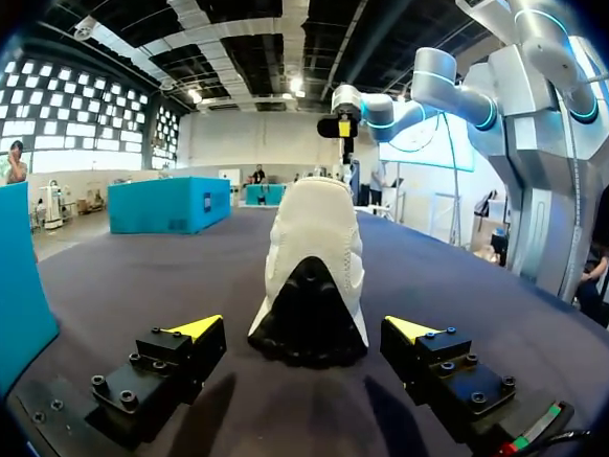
front-most of the spot at (217, 85), the spot at (174, 155) - the spot at (217, 85)
the spot at (432, 337) z-depth - 7 cm
the spot at (225, 130) depth estimate - 650 cm
depth at the spot at (286, 156) - 683 cm
more distant of the spot at (300, 130) / the spot at (371, 334) - the spot at (300, 130)
Distance (the spot at (225, 130), the spot at (286, 156)) - 226 cm
